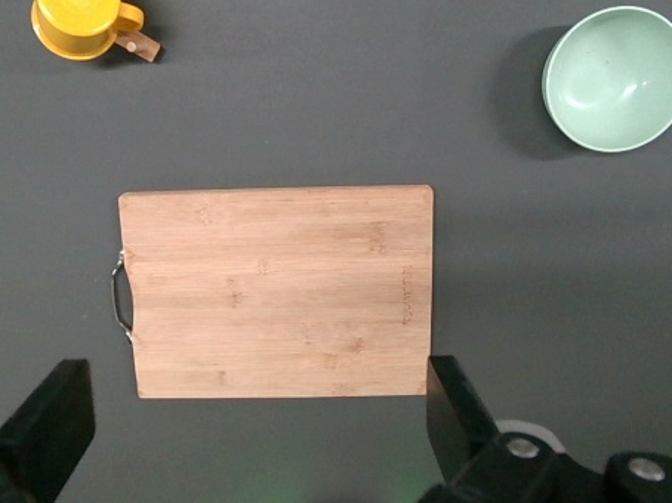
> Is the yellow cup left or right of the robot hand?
left
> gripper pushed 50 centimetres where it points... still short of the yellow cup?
nope
